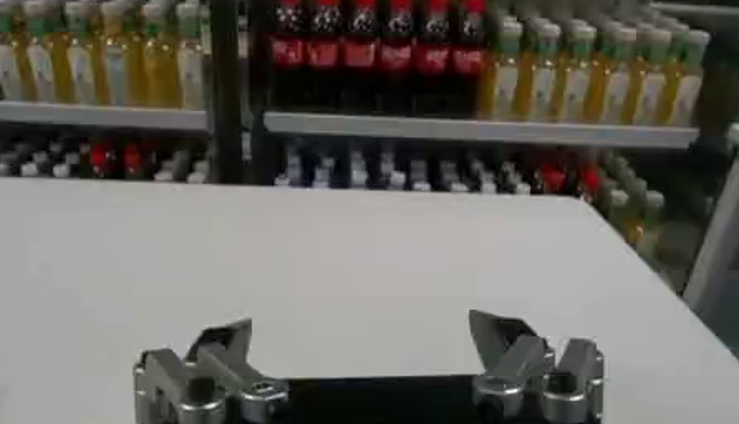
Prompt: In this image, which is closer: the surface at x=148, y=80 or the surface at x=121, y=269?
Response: The surface at x=121, y=269 is closest.

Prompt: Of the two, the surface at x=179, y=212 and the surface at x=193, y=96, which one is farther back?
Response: Looks like the surface at x=193, y=96.

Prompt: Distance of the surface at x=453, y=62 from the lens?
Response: Its depth is about 1.096 m.

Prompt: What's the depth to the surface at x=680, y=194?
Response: Maybe 1.221 m.

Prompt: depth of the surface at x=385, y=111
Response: Depth: 1.123 m.

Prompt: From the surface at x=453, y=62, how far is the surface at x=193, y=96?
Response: That's roughly 0.525 m.

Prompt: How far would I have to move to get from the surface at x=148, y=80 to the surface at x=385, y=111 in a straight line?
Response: I'd say 0.483 m.

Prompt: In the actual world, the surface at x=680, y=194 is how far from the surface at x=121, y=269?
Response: ~1.175 m

